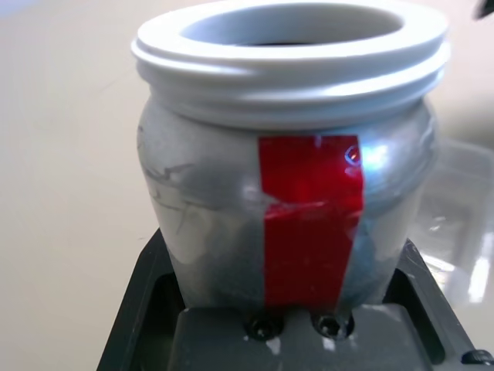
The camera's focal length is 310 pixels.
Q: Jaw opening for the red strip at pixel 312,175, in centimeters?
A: 1.7 centimeters
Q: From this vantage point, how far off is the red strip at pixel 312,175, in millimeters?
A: 52 millimeters
